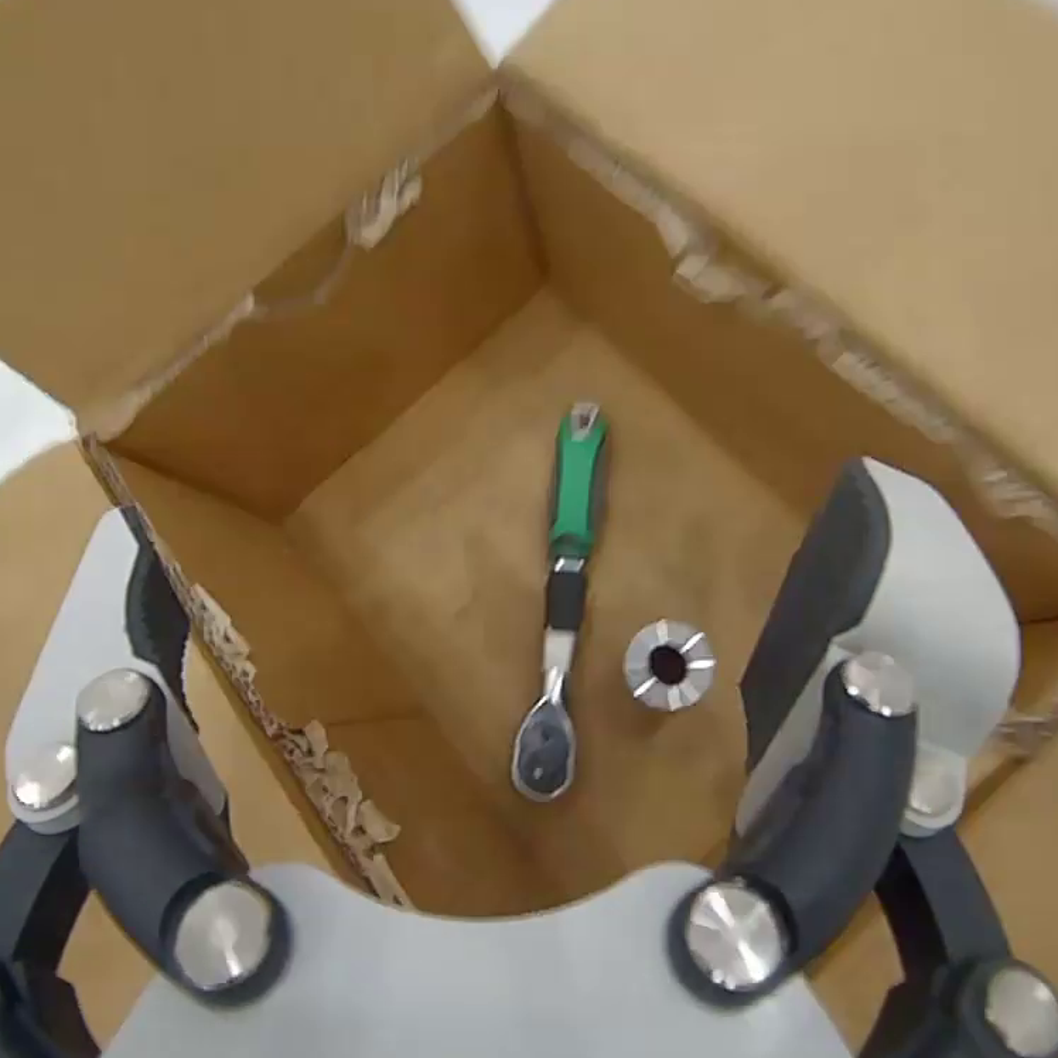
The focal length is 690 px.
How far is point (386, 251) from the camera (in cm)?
31.7
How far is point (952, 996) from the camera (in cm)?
6.8
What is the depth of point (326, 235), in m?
0.293
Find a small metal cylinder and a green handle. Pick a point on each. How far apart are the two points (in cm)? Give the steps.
Small metal cylinder: at (673, 655), depth ≈ 34.7 cm
Green handle: at (579, 484), depth ≈ 36.6 cm
Offset in the image plane ≈ 9.7 cm
Depth offset = 36.6 − 34.7 = 1.9 cm
Straight-line distance = √(offset in the image plane² + depth offset²) = √(9.7² + 1.9²) = 9.9 cm
